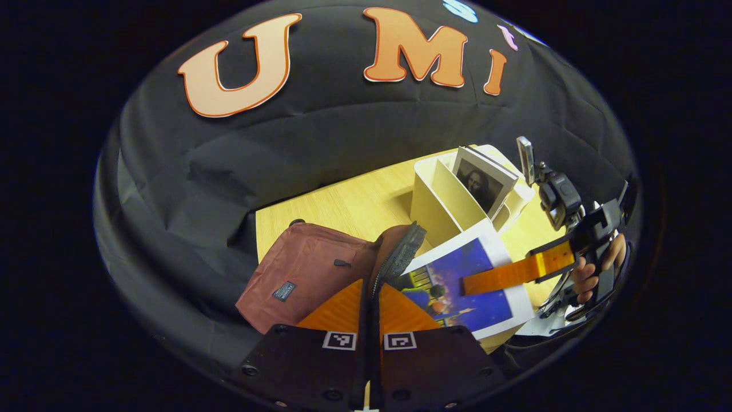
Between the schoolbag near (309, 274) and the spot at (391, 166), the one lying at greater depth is the spot at (391, 166).
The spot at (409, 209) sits 57 cm from the camera.
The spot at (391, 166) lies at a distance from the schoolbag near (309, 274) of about 57 cm.
